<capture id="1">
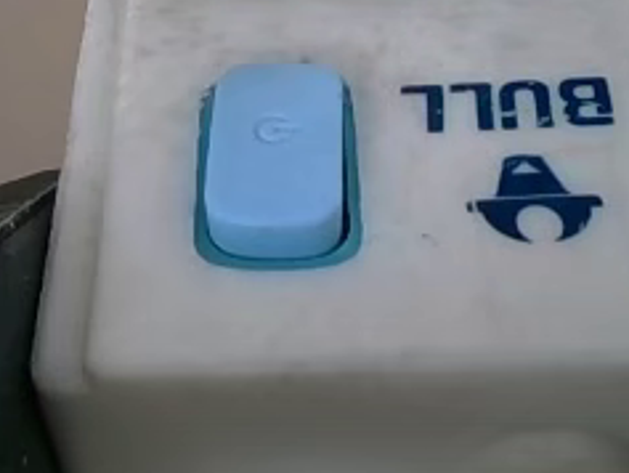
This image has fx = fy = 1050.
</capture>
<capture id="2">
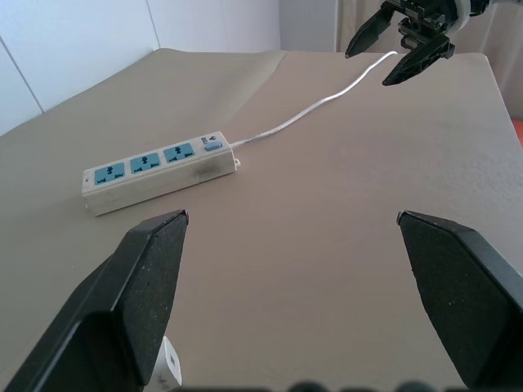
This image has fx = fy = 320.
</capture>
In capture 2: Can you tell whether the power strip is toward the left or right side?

left

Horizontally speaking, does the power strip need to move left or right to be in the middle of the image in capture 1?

left

